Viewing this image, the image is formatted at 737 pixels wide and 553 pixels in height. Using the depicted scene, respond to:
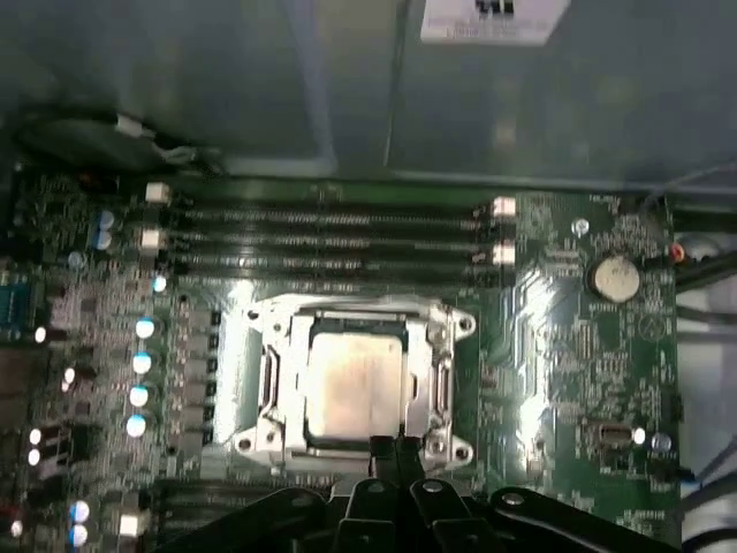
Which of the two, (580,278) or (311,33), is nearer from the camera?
(311,33)

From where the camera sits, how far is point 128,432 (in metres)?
0.198

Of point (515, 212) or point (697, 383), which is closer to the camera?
point (515, 212)

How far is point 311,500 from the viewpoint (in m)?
0.108

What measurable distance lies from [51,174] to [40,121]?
2.57 inches

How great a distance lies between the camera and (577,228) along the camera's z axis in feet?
0.681

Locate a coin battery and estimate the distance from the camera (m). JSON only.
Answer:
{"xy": [613, 278], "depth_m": 0.200}

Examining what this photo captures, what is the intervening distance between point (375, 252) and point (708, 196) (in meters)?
0.158

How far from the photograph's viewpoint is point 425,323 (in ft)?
0.647

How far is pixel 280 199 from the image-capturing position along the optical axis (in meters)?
0.208

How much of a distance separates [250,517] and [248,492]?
10.5 centimetres

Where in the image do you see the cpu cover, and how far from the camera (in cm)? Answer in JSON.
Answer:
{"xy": [437, 375], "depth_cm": 19.5}

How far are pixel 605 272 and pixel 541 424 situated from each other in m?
0.072

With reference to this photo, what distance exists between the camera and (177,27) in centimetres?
11.4

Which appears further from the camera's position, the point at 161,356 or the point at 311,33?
the point at 161,356

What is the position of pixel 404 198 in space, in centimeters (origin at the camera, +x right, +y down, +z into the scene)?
(1.8, -3.8, 20.8)

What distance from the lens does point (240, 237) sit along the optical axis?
206mm

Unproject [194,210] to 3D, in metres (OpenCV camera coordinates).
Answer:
(-0.077, -0.032, 0.205)

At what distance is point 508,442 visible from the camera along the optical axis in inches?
7.81
